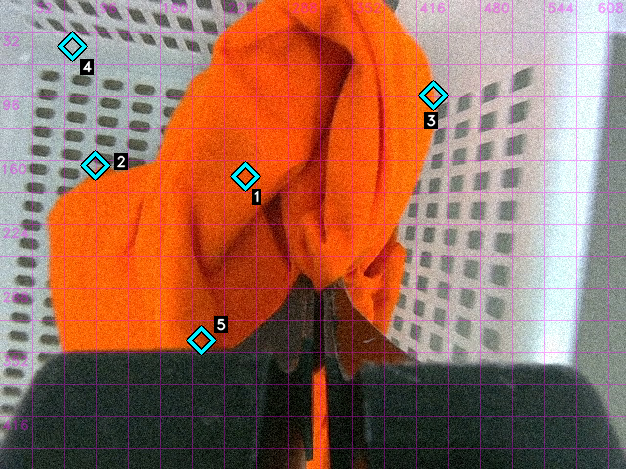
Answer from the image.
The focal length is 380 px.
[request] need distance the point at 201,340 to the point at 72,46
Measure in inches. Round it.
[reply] 6 inches
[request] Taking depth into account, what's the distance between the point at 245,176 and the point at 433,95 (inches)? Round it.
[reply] 3 inches
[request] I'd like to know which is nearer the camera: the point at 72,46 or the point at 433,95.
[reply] The point at 433,95
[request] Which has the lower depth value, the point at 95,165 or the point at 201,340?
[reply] The point at 201,340
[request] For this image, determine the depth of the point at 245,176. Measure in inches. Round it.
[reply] 5 inches
